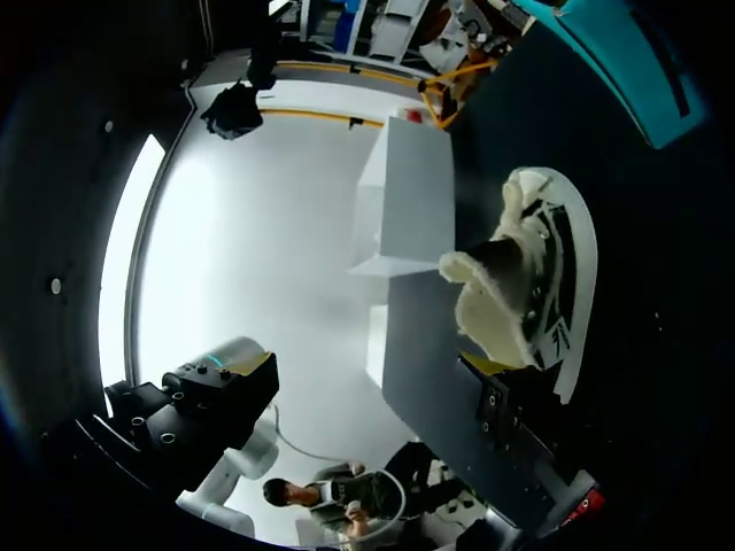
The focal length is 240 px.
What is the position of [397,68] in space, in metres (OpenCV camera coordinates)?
(0.256, -1.812, 1.586)

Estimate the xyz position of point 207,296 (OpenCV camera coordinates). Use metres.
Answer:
(-1.097, 0.167, 1.384)

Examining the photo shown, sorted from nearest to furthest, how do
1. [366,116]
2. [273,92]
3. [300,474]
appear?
[300,474]
[273,92]
[366,116]

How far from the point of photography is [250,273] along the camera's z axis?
1473 millimetres

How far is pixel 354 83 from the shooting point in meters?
1.623

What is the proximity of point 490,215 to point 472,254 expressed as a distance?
0.205 metres

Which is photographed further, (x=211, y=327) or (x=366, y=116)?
(x=366, y=116)

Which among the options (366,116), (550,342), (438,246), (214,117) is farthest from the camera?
(366,116)

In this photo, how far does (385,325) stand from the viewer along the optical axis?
1.263m

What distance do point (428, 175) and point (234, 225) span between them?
149.6cm

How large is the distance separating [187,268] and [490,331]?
1818 mm

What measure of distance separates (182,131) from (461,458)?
2668 mm

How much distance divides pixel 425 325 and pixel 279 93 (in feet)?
7.305

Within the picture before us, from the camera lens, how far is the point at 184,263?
136.7 cm

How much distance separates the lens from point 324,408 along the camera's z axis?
1.467m

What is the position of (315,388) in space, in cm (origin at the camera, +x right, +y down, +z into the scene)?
(-36.1, 78.0, 147.2)

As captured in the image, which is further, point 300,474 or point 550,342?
point 300,474

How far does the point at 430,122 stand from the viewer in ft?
6.451

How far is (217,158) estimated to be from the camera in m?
1.506

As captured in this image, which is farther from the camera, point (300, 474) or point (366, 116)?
point (366, 116)

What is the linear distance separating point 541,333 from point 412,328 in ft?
1.395

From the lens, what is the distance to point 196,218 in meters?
1.425

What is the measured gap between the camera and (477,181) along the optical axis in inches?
14.01
